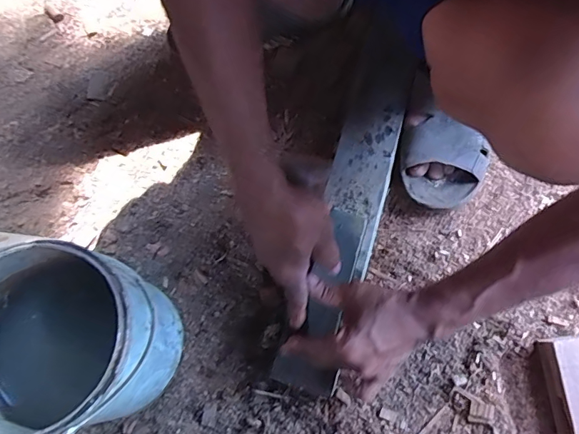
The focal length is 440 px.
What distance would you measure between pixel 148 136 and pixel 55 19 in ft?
0.963

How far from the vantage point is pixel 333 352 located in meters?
0.438

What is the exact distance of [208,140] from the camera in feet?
2.173

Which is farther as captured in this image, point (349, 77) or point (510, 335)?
point (349, 77)

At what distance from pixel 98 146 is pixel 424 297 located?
516 millimetres

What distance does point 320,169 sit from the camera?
42.3cm

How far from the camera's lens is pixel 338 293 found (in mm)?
462

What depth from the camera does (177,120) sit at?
67.8cm

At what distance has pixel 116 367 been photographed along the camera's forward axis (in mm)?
408

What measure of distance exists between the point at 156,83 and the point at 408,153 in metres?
0.400

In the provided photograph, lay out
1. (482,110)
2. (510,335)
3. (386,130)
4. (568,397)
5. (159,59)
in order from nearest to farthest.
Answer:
(482,110) → (568,397) → (510,335) → (386,130) → (159,59)

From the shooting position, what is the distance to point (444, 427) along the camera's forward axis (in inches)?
19.93

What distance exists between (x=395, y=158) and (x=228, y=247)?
25.4 cm

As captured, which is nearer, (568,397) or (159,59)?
(568,397)

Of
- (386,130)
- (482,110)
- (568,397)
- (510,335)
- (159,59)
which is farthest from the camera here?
(159,59)

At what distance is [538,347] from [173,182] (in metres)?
0.534

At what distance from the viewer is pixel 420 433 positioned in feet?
1.665

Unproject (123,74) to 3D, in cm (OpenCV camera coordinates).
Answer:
(-25.6, -22.2, 72.0)

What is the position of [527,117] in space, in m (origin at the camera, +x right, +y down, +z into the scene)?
(0.127, -0.053, 0.225)

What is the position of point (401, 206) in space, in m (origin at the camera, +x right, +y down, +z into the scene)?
(0.152, -0.014, 0.584)

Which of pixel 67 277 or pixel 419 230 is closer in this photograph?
pixel 67 277

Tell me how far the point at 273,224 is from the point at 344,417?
0.276 m

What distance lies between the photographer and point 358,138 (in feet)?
1.929
